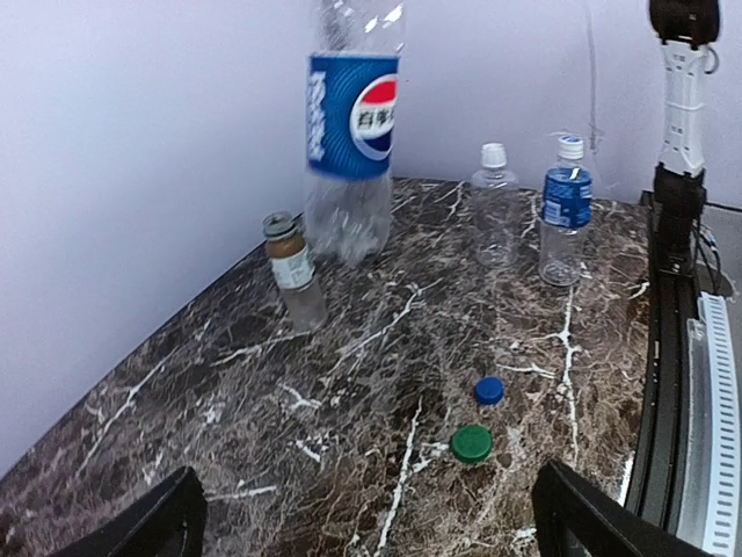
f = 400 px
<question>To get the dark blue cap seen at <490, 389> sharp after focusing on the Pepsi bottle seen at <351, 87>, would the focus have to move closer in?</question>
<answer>no</answer>
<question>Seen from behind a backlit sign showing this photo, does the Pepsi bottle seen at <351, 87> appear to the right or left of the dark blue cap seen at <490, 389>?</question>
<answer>right</answer>
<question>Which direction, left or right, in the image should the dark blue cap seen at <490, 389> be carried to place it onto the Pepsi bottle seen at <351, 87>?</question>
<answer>left</answer>
